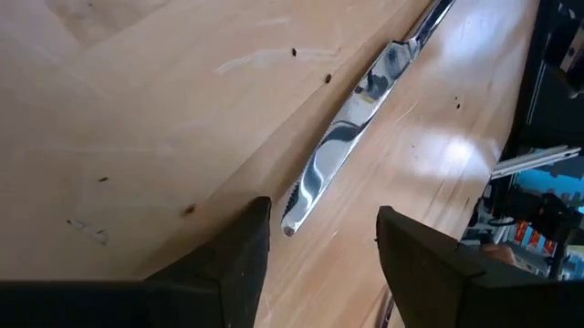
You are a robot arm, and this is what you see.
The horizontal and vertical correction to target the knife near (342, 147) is 9 mm right and 22 mm up.
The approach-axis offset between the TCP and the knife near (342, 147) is 20 mm.
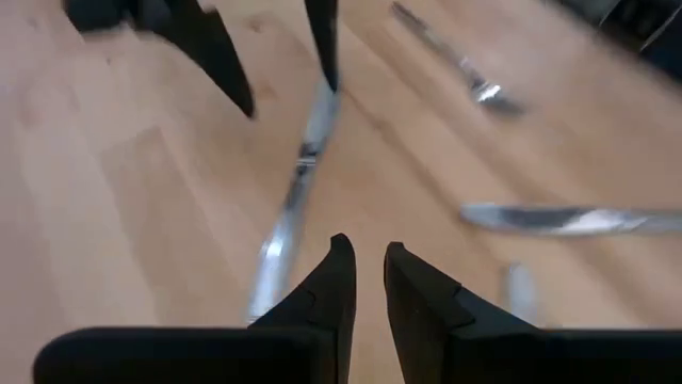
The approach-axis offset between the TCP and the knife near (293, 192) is 133 mm.
